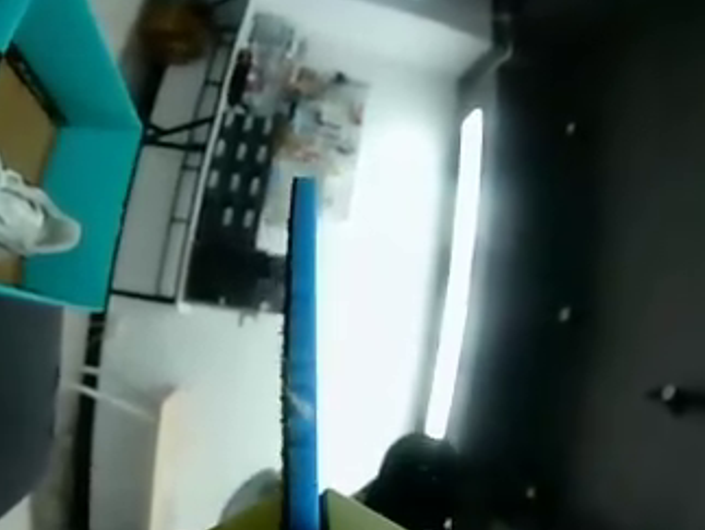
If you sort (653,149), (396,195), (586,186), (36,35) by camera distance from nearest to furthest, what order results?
(36,35) < (653,149) < (586,186) < (396,195)

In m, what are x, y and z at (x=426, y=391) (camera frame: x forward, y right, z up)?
(3.268, 0.555, -0.917)

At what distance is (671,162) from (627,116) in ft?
1.82

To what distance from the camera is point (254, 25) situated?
3.11m

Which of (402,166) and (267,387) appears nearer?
(267,387)

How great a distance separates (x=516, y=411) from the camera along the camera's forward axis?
315.0 cm

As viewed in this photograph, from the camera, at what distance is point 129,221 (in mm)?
3002

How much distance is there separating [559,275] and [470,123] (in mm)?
1309

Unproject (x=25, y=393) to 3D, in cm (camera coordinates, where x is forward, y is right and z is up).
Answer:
(61.0, -54.8, -20.4)

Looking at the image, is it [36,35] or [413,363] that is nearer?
[36,35]

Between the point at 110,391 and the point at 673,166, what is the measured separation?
3.90m

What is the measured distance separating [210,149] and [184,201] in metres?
0.55

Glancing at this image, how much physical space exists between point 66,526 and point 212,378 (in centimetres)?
161.1

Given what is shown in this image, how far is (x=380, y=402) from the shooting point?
3172 millimetres

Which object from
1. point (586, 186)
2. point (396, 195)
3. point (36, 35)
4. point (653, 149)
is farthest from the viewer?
point (396, 195)

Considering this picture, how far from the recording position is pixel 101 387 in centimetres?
277.4

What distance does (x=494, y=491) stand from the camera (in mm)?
3036

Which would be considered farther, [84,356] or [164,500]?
[84,356]

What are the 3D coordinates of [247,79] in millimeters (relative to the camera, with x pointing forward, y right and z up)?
(3023, -708, 1328)

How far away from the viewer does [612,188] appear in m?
2.76

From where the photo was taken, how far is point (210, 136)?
2727 mm

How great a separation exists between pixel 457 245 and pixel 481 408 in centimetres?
117.4

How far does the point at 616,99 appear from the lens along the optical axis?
107.14 inches
